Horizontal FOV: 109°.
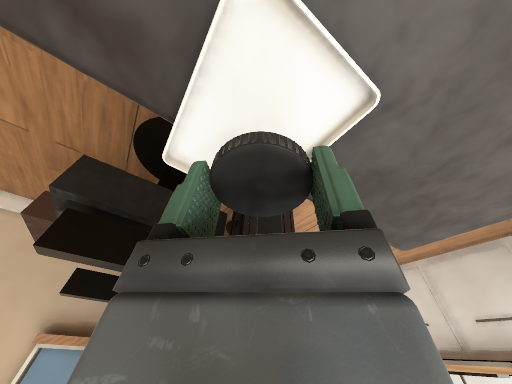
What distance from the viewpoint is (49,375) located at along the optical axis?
1192 mm

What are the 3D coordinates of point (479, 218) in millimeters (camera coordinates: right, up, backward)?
(307, -36, -251)

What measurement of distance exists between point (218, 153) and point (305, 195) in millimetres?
64

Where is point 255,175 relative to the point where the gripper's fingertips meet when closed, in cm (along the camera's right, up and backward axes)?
(-0.4, -0.2, 1.7)

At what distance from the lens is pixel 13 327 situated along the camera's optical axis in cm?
123.9

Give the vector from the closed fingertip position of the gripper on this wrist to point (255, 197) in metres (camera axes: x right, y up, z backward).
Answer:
(-0.004, -0.016, 0.002)

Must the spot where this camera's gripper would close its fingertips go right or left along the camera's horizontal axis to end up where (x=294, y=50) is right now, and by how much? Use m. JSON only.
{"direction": "right", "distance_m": 0.022}

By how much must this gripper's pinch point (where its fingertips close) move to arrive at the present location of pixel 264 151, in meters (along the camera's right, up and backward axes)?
(0.001, 0.010, 0.030)

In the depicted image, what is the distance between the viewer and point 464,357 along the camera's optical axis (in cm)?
157.0

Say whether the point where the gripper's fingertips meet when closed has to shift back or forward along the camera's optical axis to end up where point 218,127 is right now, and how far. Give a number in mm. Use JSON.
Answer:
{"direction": "forward", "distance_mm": 35}

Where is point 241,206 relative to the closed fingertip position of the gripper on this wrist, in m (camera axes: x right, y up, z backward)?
(-0.015, -0.023, -0.007)

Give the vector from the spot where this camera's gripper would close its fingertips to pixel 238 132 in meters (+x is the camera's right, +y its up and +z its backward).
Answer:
(-0.020, 0.043, -0.038)

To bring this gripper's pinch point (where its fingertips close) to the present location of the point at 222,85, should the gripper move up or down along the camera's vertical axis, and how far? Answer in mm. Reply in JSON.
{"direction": "up", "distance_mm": 70}

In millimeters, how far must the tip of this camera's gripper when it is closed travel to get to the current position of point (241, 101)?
66

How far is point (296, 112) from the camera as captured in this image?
0.153 metres

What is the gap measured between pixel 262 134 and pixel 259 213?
2.51 inches

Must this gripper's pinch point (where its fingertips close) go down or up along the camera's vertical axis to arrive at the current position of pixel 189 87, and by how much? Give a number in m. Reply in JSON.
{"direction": "up", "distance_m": 0.063}

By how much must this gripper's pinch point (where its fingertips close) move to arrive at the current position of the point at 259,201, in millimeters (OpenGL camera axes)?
(-1, -19, -2)

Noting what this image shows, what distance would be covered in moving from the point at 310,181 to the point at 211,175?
6.3 centimetres

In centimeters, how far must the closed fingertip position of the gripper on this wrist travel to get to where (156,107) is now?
11.2
